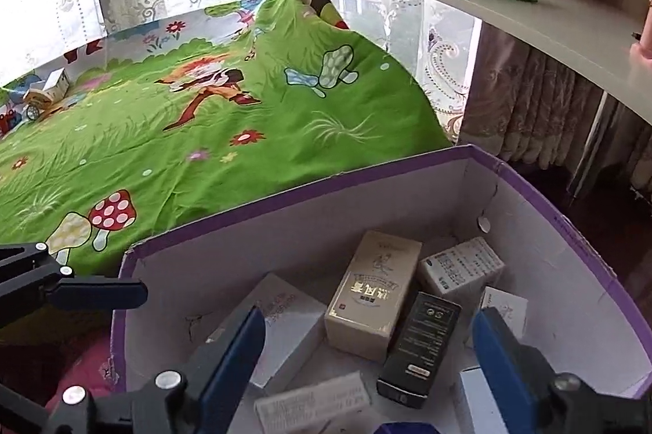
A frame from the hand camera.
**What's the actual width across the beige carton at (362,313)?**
Looks like 5.0 centimeters.

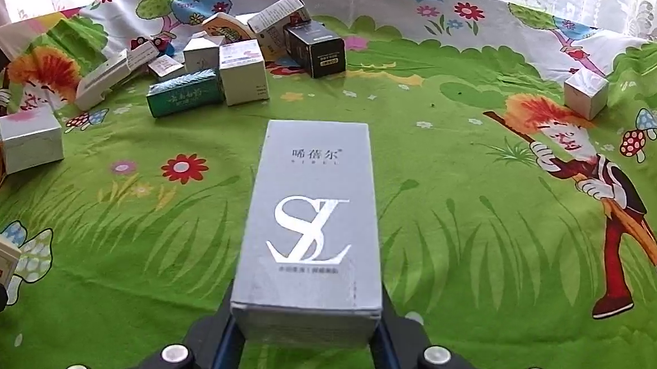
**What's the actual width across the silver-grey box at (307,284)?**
Looks like 4.0 centimeters.

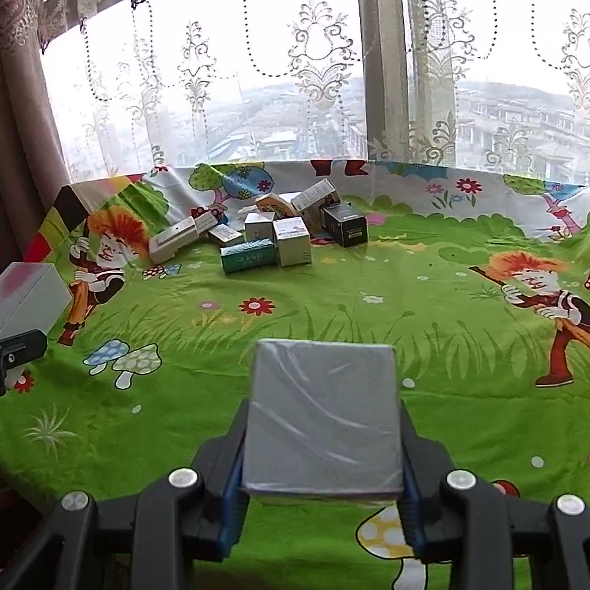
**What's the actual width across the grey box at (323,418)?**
Looks like 3.9 centimeters.

